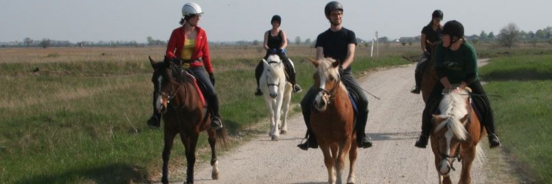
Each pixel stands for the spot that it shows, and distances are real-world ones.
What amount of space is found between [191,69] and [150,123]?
1.04m

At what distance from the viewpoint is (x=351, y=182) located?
822cm

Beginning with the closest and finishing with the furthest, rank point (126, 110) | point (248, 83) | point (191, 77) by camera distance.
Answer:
1. point (191, 77)
2. point (126, 110)
3. point (248, 83)

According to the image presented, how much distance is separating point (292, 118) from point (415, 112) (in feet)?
10.9

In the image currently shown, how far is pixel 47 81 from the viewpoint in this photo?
30498 mm

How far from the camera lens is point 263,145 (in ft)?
38.8

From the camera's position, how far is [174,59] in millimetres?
8329

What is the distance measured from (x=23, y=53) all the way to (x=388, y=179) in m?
76.4

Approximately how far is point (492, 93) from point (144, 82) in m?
12.8

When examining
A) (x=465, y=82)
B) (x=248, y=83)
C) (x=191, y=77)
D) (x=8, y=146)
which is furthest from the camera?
(x=248, y=83)

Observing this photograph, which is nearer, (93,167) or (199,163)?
(93,167)

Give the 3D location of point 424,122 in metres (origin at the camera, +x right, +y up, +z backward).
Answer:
(1.74, -0.36, -7.40)

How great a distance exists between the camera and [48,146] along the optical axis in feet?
37.8

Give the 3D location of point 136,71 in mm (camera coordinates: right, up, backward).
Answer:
(-8761, 1276, -40522)

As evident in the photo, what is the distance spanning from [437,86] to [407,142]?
4.34 metres

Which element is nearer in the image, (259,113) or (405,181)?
(405,181)

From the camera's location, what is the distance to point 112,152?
392 inches

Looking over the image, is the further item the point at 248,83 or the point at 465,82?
the point at 248,83

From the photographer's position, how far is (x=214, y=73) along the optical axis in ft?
92.6

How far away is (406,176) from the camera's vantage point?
29.2 feet

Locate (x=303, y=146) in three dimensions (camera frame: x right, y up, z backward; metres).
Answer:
(0.37, -0.72, -8.43)

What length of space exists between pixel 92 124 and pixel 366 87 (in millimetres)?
12479

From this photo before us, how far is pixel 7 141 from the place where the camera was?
40.4 feet
